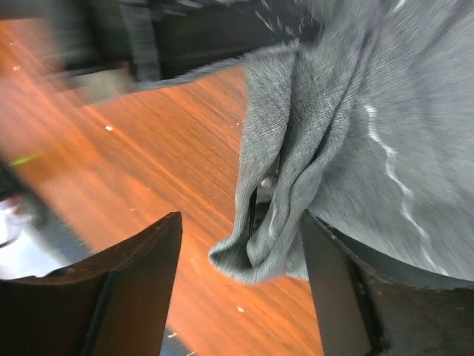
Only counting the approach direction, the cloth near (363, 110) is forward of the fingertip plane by 3.9 centimetres.
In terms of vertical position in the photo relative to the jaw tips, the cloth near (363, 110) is further up.
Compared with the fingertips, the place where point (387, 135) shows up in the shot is higher.
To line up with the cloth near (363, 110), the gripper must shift right.
